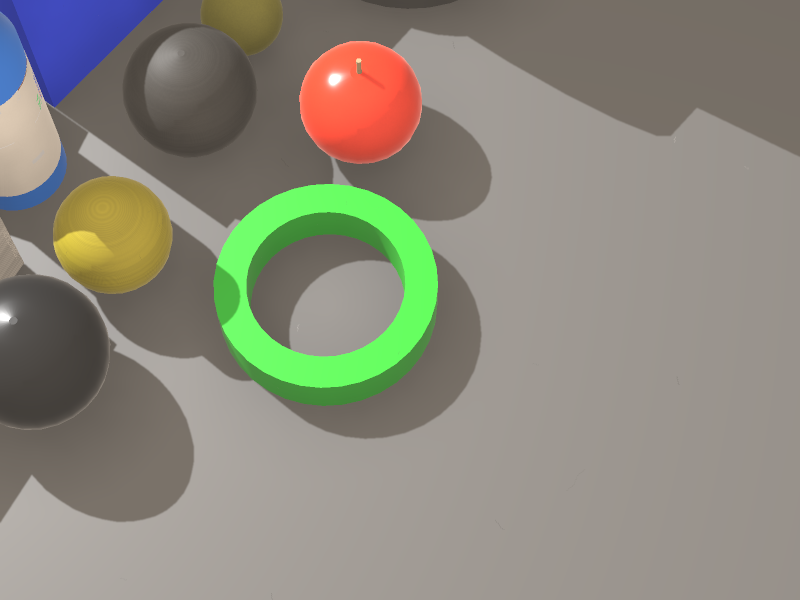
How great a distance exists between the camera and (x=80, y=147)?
802mm

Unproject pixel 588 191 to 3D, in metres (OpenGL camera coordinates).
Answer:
(0.096, 0.055, -0.790)

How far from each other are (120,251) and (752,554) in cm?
32.3

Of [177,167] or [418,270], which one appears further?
[177,167]

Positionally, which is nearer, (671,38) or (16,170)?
(16,170)

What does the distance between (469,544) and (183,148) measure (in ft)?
0.78

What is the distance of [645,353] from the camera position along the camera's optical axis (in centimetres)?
75.3

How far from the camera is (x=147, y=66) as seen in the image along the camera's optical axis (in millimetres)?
749

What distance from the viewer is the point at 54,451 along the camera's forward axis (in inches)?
28.91

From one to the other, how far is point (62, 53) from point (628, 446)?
34.3cm

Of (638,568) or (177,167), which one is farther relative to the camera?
(177,167)

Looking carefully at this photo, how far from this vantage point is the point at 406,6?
82.9cm

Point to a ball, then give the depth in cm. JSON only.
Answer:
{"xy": [189, 89], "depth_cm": 74.4}

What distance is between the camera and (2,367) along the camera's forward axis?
681 mm

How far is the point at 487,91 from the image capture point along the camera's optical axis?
0.81m

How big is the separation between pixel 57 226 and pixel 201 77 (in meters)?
0.10

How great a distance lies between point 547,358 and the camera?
75.2cm

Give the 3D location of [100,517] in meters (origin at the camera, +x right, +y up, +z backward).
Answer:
(-0.139, -0.101, -0.721)
